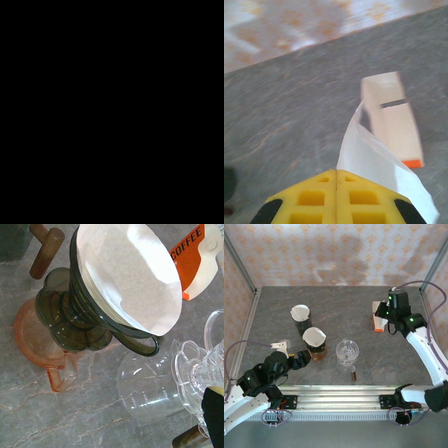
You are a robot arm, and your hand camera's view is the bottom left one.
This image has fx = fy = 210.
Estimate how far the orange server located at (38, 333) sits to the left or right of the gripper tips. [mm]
left 74
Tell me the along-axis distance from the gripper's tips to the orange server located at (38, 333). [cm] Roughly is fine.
15
